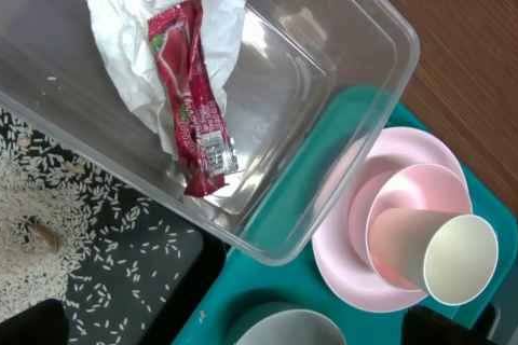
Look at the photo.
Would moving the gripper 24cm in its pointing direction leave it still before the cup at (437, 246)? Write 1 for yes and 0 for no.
0

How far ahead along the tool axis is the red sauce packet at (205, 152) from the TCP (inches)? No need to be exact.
Approximately 7in.

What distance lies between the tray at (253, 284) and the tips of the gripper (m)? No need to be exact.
Estimated at 0.24m.

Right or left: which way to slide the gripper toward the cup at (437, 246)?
Going by the photo, right.

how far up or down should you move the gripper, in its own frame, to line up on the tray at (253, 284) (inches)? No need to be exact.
The gripper should go 6in down.

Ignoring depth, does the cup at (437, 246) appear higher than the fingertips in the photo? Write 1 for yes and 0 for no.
1.

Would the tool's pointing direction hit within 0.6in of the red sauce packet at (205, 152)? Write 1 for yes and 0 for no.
0

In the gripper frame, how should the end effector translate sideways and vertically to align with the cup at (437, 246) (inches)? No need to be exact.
It's 6in right and 3in down.

